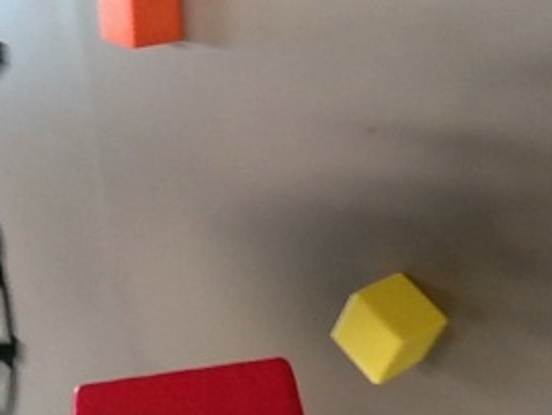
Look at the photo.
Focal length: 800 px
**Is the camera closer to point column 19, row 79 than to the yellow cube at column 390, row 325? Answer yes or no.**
no

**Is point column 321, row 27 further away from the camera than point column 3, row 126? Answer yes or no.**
no

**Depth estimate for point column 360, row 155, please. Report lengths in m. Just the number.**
0.568

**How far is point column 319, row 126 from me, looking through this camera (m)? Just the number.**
0.594

